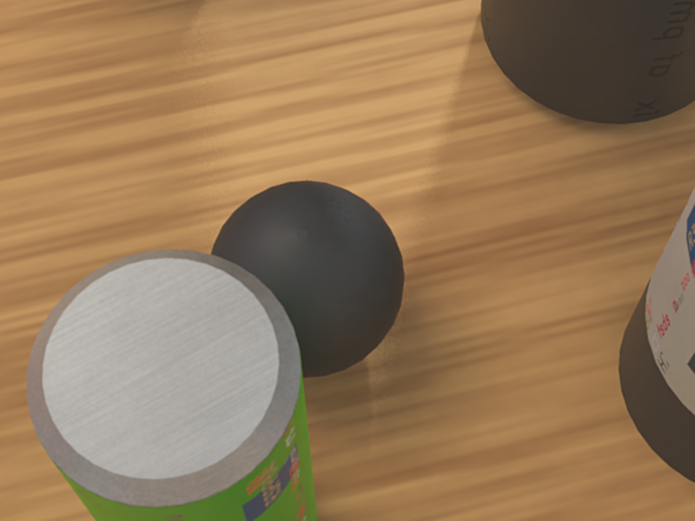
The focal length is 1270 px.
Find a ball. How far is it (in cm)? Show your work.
Pixel: (321, 267)
Opposite edges: (263, 190), (378, 345)
Apparent size = sqrt((378 - 263)^2 + (345 - 190)^2) = 193 px
Actual size: about 5.4 cm
Distance = focal length * actual size / apparent size = 1270 * 5.4 / 193 = 35.5 cm
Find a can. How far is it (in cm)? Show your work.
Pixel: (174, 393)
Opposite edges: (27, 385), (302, 385)
Apparent size = 302 - 27 = 275 px
Actual size: about 5.3 cm
Distance = focal length * actual size / apparent size = 1270 * 5.3 / 275 = 24.5 cm
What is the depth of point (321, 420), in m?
0.38
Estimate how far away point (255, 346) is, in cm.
24.2
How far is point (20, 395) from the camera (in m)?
0.38
